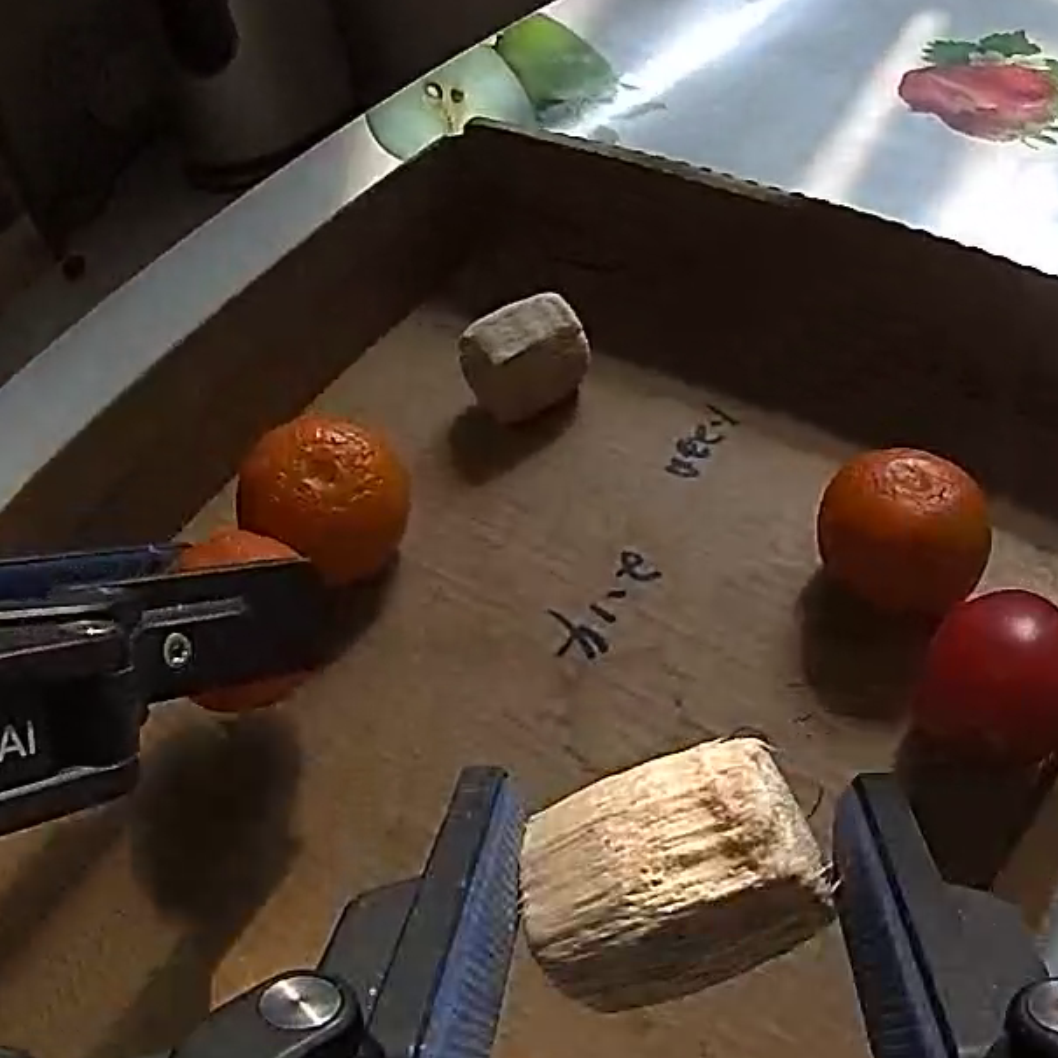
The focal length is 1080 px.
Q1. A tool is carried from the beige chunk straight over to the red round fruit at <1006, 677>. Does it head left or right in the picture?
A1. Right.

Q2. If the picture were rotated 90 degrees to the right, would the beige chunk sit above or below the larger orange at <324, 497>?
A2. Below.

